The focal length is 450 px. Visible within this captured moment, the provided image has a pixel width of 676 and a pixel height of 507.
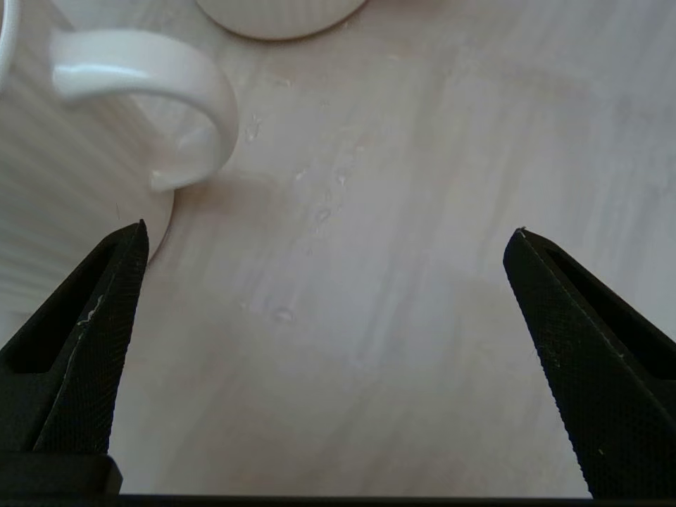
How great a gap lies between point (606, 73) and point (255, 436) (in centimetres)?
18.6

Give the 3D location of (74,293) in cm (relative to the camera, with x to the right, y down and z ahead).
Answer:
(-5.0, 0.8, 8.2)

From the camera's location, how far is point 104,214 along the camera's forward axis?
0.137 m

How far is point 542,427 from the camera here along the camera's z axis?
0.151m

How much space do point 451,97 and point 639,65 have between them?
7.0 cm

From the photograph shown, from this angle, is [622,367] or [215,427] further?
[215,427]

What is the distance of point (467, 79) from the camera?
18.2cm

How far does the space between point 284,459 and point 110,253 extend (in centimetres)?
9.6

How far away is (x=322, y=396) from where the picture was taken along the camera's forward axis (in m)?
0.157

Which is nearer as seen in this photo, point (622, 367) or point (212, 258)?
point (622, 367)

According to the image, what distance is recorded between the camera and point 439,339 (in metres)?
0.160

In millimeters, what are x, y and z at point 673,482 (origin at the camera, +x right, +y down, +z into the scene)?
(48, 33, 69)

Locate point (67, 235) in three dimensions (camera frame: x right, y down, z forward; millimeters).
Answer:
(-81, -5, 129)

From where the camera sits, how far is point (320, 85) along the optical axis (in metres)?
0.185

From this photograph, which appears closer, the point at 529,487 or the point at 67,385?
the point at 67,385

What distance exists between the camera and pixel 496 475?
14.8 centimetres

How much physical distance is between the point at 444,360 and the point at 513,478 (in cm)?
4.1

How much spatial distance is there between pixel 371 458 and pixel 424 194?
9.5 centimetres

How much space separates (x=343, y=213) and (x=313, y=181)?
18 millimetres

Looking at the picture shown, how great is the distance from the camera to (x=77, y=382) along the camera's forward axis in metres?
0.070

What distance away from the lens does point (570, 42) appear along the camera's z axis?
18.4 centimetres
